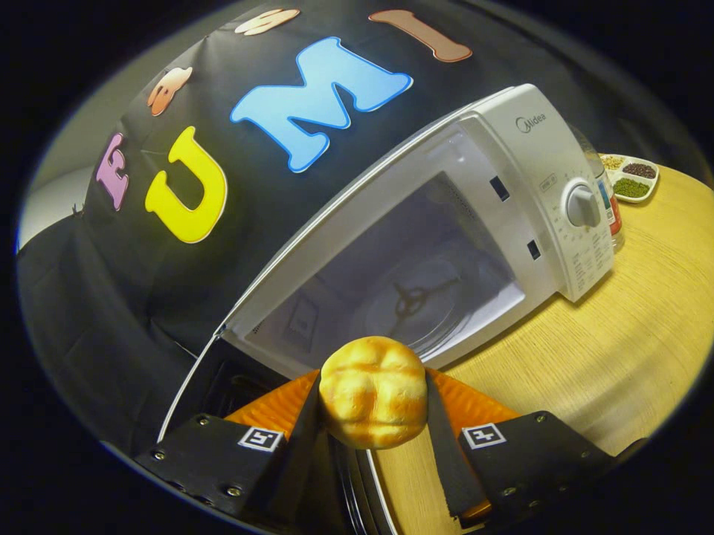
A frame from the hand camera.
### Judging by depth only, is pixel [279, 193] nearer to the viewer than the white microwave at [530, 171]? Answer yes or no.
No

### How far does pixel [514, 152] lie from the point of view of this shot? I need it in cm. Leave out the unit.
12.0

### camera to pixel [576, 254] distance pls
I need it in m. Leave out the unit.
0.153

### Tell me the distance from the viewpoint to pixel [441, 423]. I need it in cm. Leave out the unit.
7.4

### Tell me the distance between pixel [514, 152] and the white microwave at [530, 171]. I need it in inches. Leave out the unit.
0.7

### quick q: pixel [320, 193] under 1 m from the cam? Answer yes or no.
Yes

